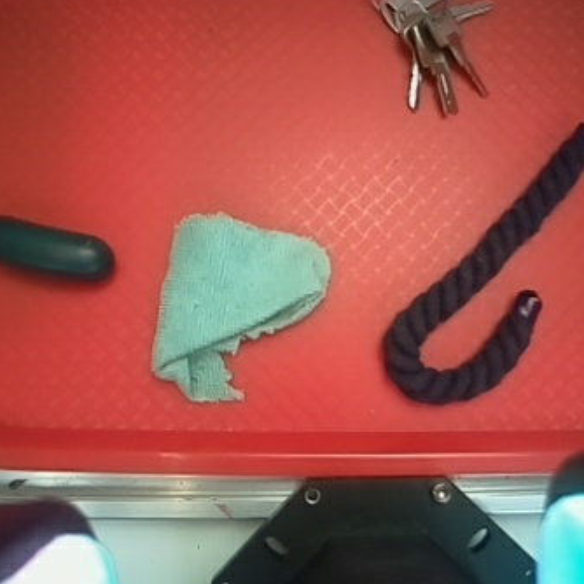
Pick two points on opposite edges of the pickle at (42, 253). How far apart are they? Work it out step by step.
True size ≈ 2.2 cm
Edge pixels: (38, 272), (48, 228)
Size in the image = √((48 − 38)² + (272 − 228)²) = 45 px
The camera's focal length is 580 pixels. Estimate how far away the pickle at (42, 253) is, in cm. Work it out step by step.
Distance = focal length × true size / size in the image = 580 × 2.2 / 45 = 28.4 cm
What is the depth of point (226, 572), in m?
0.256
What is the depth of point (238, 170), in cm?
29.2
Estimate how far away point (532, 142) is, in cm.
29.4
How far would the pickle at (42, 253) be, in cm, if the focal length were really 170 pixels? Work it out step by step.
Distance = focal length × true size / size in the image = 170 × 2.2 / 45 = 8.3 cm
